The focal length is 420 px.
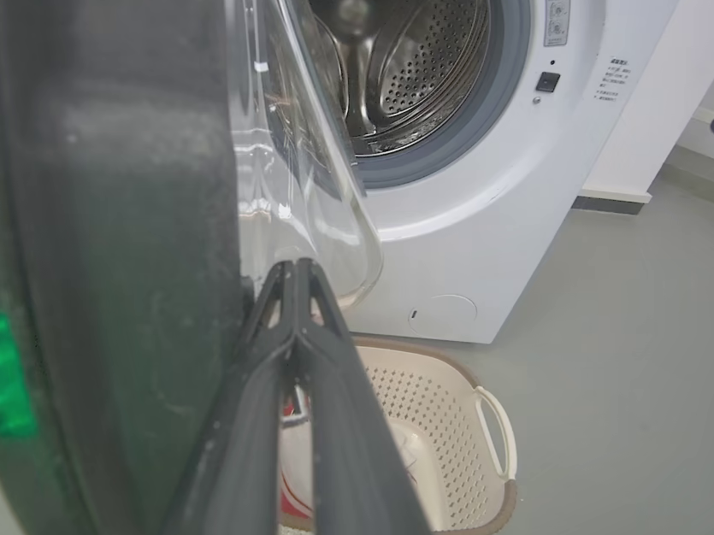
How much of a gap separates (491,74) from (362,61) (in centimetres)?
40.2

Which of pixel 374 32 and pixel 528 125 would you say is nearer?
pixel 528 125

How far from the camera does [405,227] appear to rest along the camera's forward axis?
2.072 ft

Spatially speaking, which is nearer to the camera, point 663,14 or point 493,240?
point 663,14

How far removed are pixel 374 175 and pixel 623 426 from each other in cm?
60.4

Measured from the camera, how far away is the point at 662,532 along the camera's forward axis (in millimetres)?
630

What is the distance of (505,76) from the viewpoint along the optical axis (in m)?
0.509

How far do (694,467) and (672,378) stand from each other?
7.52 inches

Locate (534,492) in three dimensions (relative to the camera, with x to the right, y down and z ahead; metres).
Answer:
(0.254, 0.324, 0.642)

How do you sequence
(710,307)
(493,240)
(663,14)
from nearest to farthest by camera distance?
1. (663,14)
2. (493,240)
3. (710,307)

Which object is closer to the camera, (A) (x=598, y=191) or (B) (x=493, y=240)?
(B) (x=493, y=240)

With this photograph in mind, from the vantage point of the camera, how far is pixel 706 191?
1.543m

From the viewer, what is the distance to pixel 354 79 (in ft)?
2.817

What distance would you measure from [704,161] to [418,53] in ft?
4.383

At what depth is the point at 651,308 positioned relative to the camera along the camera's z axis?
1016mm

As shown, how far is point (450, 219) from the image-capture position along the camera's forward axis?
2.031ft

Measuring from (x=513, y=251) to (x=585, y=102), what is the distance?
0.746 ft

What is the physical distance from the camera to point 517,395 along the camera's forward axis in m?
0.769

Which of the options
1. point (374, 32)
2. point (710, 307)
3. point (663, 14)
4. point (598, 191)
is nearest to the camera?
point (663, 14)

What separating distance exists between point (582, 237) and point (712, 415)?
0.535m

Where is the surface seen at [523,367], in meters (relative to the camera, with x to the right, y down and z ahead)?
(0.304, 0.185, 0.820)

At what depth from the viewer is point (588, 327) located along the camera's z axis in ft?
3.063

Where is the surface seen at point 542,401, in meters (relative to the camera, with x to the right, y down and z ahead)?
(0.316, 0.230, 0.768)
